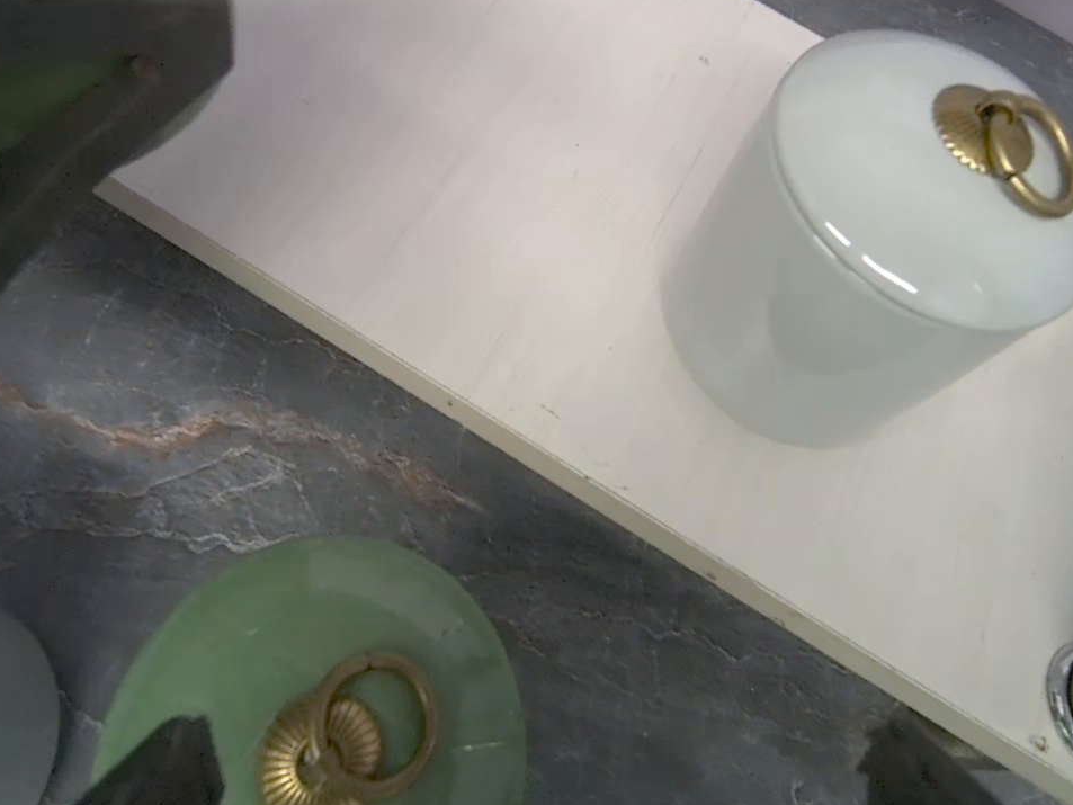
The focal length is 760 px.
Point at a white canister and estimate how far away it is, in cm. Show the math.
Pixel: (896, 232)
Edges: (777, 89), (954, 378)
Size in the image = sqrt((954 - 777)^2 + (378 - 89)^2) = 339 px
Physical size ≈ 7.1 cm
Depth = focal length * physical size / size in the image = 760 * 7.1 / 339 = 15.9 cm
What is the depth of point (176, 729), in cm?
8.8
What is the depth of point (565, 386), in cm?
21.0
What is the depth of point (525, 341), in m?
0.213
